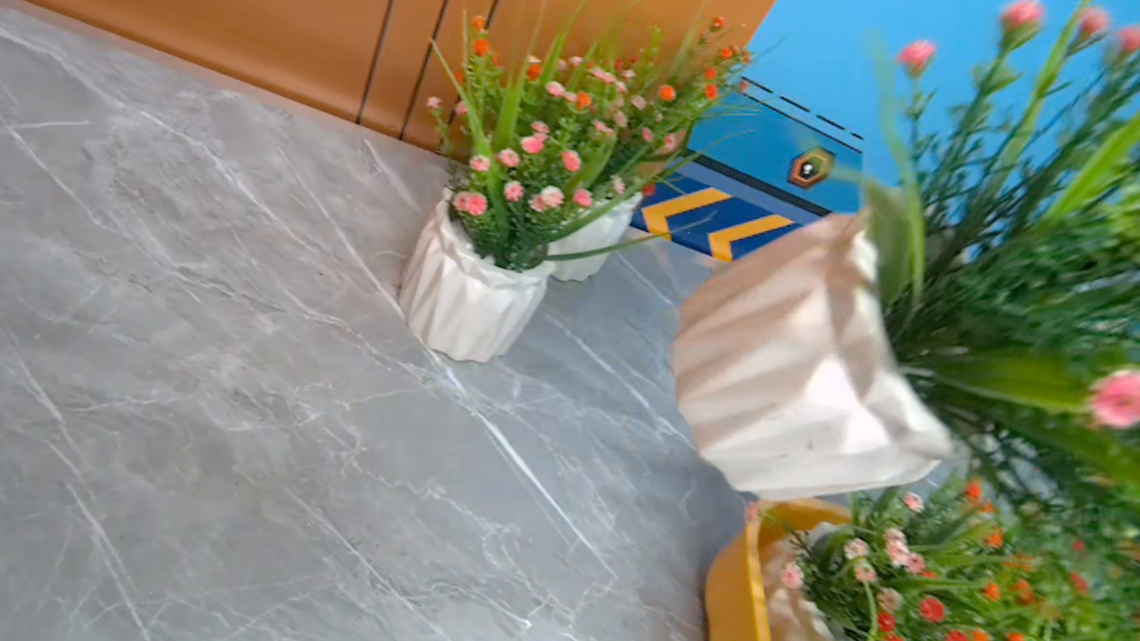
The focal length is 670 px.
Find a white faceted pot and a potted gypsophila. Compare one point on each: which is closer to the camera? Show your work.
White faceted pot: pixel (470, 306), depth ~ 42.2 cm
Potted gypsophila: pixel (563, 136), depth ~ 37.3 cm
Comparison: 37.3 < 42.2
Answer: potted gypsophila
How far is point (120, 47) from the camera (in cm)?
48.1
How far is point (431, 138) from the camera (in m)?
0.60
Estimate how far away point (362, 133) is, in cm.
55.1
